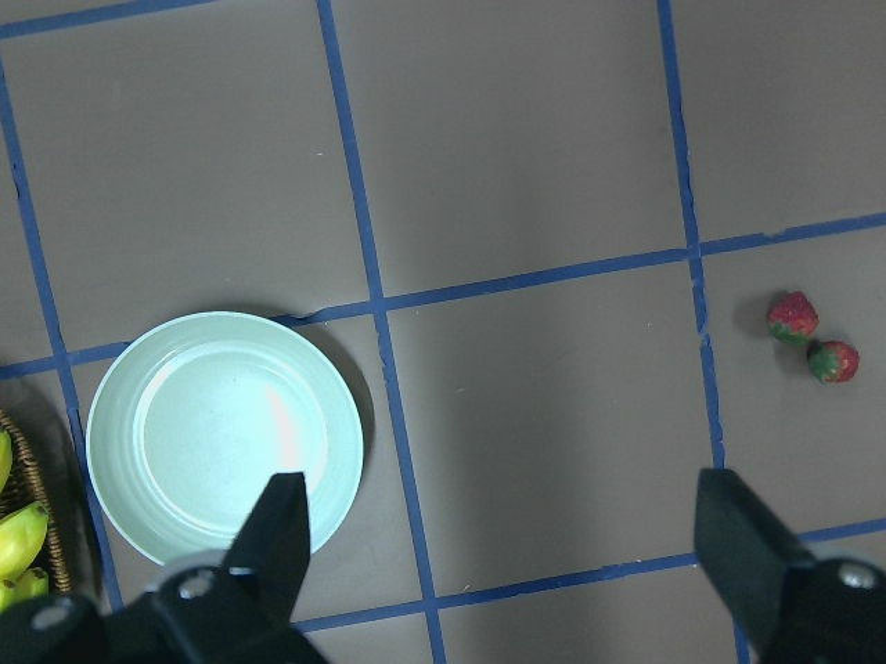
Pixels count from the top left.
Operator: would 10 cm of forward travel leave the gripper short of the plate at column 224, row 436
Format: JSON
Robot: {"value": true}
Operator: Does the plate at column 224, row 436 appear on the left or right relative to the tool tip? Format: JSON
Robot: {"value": "left"}
